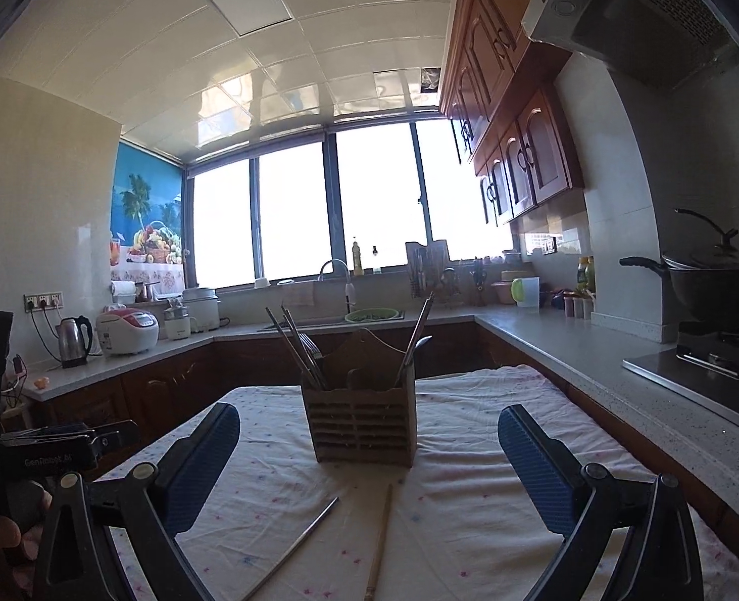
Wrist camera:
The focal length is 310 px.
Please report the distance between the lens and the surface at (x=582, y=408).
0.446 m.

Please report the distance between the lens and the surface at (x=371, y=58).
1.391 m.

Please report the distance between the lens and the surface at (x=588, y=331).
0.765 m.

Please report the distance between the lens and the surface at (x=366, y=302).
2.032 m.

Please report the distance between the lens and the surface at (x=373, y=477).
0.358 m.

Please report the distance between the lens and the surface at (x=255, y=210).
2.323 m.

